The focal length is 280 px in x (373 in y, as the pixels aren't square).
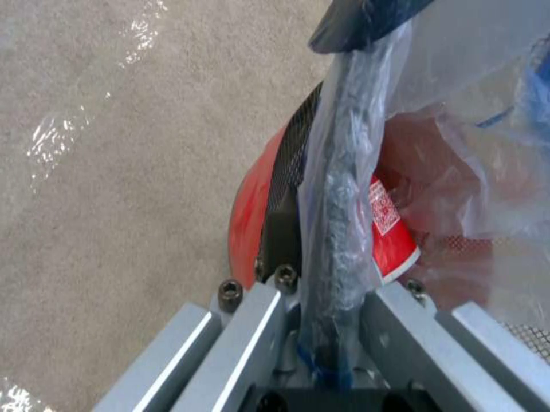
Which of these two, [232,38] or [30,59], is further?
[232,38]

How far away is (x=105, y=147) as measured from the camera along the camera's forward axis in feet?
1.211

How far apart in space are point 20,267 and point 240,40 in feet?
1.279

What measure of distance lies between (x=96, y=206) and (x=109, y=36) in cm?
18.8

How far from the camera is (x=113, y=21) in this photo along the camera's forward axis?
40.2 centimetres

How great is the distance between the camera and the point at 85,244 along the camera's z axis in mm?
340

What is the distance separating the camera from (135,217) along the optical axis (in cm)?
36.8

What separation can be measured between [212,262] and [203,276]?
1.9 cm

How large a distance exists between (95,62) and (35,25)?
7.3cm

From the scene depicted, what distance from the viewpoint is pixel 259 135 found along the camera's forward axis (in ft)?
1.523

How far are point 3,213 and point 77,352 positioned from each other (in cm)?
14.6

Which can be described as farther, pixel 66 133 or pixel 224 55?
pixel 224 55

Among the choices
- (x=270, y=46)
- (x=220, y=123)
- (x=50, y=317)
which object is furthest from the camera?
(x=270, y=46)

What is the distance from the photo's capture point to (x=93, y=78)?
378 millimetres

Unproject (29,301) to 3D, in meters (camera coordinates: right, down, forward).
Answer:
(-0.274, 0.081, 0.309)

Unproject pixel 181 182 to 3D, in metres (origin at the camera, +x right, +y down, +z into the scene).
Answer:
(-0.134, -0.025, 0.400)

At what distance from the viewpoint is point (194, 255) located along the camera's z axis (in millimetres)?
389

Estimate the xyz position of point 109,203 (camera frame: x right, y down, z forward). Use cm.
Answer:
(-21.3, -0.2, 35.9)

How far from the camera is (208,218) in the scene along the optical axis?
405 mm

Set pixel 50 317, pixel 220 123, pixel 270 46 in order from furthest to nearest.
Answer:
1. pixel 270 46
2. pixel 220 123
3. pixel 50 317

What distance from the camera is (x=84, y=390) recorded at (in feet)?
1.028

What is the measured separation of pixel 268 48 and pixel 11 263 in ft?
1.411
